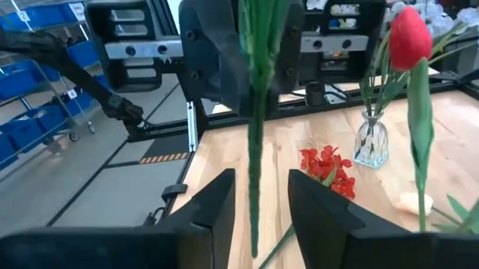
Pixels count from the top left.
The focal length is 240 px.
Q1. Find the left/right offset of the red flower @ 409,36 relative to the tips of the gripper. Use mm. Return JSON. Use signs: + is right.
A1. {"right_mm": 112}

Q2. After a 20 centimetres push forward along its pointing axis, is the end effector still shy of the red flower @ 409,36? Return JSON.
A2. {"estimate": false}

